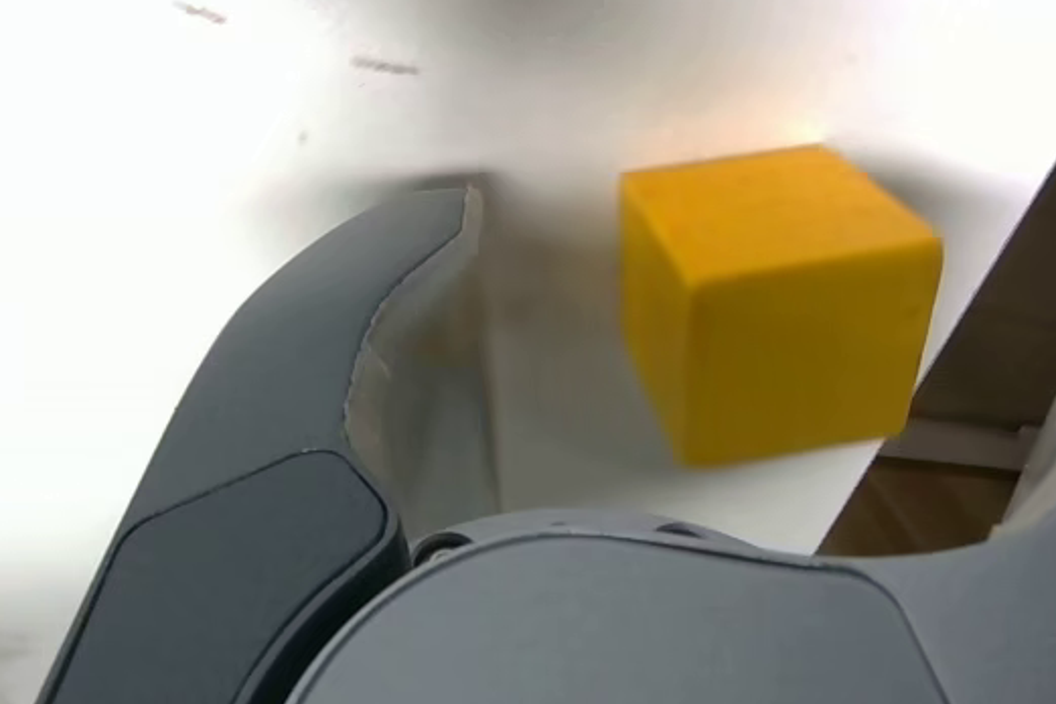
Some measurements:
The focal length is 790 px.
From this photo, how wide is the yellow cube?
A. 54 mm B. 31 mm C. 93 mm D. 162 mm
A.
Checking: how far is the yellow cube from my camera right now?
A. 119 mm B. 170 mm C. 242 mm
A.
